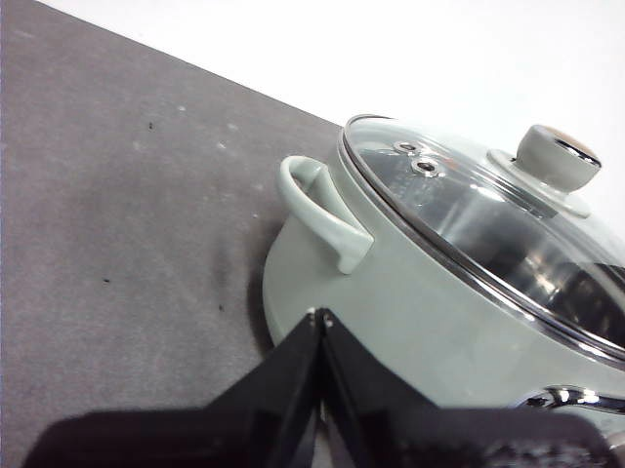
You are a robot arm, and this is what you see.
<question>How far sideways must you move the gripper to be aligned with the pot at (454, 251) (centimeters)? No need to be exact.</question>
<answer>6 centimeters right</answer>
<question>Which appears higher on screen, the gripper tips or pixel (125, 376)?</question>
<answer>the gripper tips</answer>
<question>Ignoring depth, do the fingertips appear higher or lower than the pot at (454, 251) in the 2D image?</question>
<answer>lower</answer>
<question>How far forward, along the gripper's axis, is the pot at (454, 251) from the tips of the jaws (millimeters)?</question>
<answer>62 millimeters</answer>
